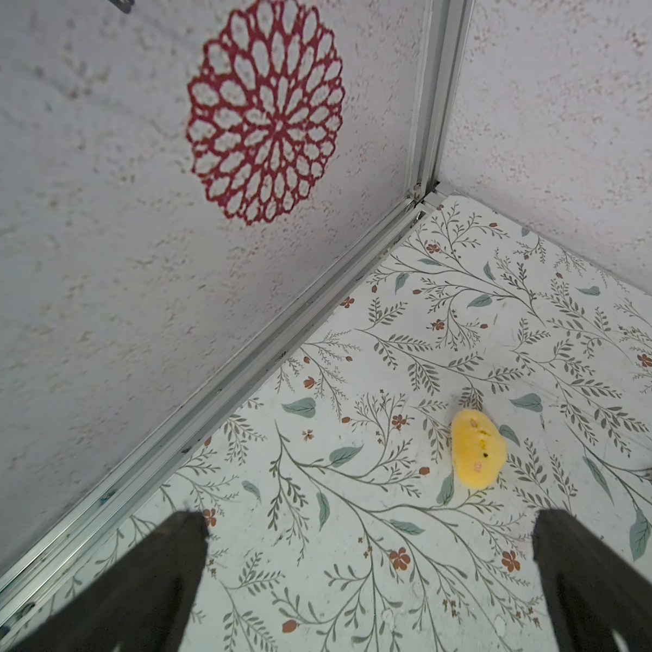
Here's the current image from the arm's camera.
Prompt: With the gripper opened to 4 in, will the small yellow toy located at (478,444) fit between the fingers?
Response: Yes

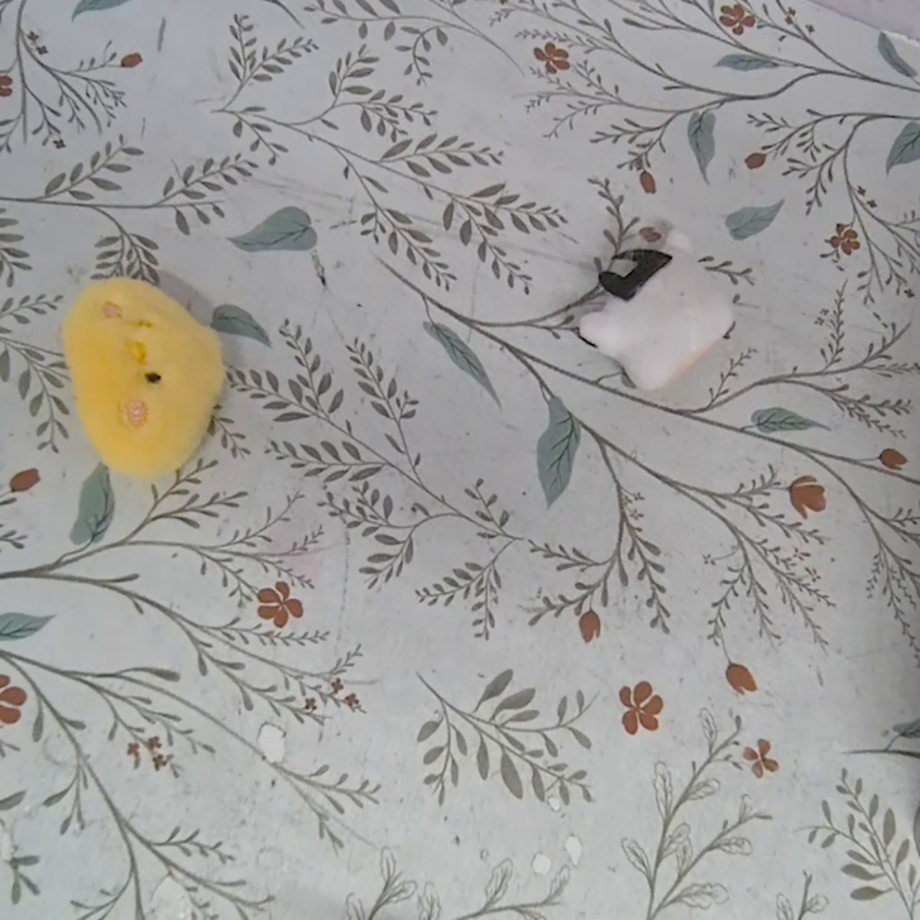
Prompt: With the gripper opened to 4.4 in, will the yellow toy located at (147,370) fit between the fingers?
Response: Yes

